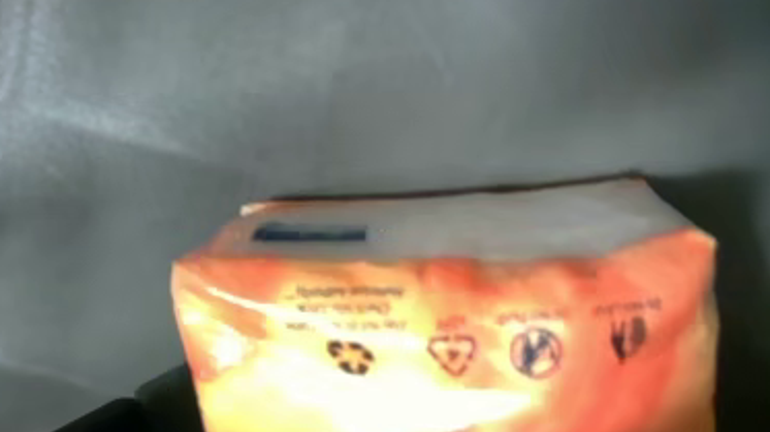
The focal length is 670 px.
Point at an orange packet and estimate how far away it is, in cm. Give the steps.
Position in the image: (448, 397)
Edges: (193, 375), (715, 375)
Size in pixels = 715 - 193 = 522 px
Real size ≈ 5.5 cm
Depth = focal length * real size / size in pixels = 670 * 5.5 / 522 = 7.1 cm
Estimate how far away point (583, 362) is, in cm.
6.7
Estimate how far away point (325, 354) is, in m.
0.067
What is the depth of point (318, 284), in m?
0.067
